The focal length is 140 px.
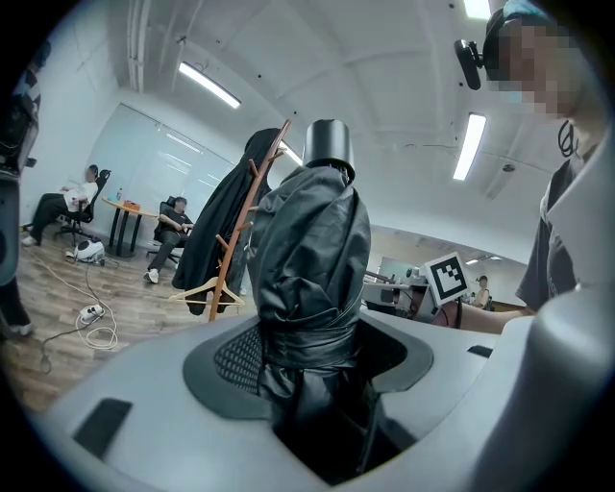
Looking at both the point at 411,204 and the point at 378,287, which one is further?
the point at 411,204

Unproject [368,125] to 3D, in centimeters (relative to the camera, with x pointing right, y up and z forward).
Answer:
(122.1, 243.2, 235.5)

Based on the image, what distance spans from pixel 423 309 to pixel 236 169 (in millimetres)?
903

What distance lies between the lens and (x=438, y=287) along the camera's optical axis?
0.164 m

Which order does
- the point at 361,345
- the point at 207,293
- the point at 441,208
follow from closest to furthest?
the point at 361,345
the point at 207,293
the point at 441,208

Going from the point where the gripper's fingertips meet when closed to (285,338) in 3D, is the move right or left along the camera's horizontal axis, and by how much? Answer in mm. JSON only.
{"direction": "left", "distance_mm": 23}

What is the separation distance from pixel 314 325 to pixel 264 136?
0.969 meters

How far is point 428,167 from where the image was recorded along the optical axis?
7.474 ft

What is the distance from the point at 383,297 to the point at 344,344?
0.149 meters

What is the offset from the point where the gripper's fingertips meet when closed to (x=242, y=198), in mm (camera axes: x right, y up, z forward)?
(-344, 287, 574)

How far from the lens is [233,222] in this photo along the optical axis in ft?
2.230

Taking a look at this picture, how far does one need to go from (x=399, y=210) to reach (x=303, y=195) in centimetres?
380.7

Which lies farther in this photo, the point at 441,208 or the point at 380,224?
the point at 380,224

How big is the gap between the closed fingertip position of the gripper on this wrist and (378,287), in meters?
0.143

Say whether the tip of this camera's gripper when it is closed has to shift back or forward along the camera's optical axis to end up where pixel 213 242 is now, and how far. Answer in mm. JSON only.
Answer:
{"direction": "forward", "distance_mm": 532}

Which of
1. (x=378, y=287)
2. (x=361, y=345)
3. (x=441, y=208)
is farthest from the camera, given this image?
(x=441, y=208)

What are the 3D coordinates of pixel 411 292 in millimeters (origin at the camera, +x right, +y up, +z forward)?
(156, -74, 188)

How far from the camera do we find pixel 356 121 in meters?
2.378

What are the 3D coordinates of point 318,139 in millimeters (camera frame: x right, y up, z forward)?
(8, 89, 108)

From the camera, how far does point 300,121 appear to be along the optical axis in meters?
2.866

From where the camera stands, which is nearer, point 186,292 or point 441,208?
point 186,292

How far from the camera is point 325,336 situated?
82mm

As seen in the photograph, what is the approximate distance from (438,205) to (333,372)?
383.9cm

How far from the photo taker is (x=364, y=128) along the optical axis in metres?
2.460

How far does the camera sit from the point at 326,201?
8.8 centimetres

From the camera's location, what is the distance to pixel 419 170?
2.472 metres

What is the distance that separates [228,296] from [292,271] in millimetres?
862
